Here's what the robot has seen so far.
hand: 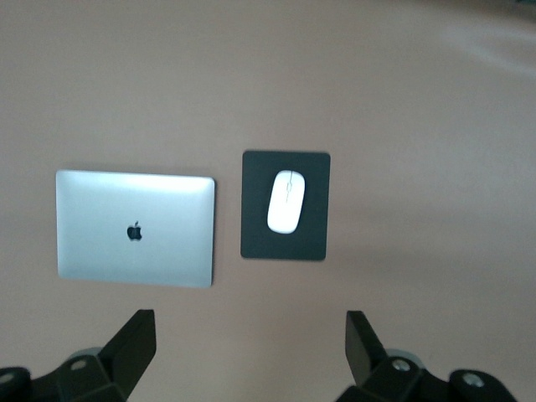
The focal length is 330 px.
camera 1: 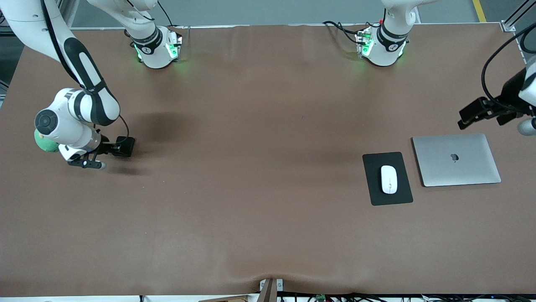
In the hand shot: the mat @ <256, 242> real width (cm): 16
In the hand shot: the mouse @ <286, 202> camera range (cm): 60
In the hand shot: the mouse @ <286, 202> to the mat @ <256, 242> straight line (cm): 10
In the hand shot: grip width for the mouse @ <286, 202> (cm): 6
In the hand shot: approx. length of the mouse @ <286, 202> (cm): 12
